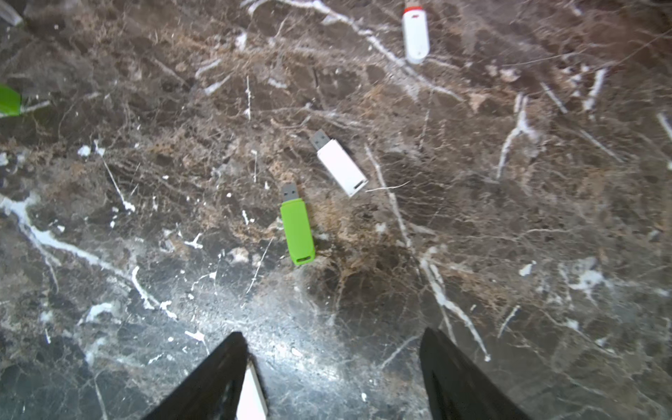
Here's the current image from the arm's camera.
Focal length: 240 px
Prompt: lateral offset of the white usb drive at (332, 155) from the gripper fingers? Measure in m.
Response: 0.003 metres left

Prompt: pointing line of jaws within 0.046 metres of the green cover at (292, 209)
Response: yes

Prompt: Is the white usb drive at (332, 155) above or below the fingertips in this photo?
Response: above

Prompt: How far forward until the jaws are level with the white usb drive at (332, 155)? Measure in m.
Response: 0.113 metres

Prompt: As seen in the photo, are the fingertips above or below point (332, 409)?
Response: above

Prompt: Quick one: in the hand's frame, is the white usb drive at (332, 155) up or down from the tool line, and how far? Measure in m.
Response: 0.042 metres up

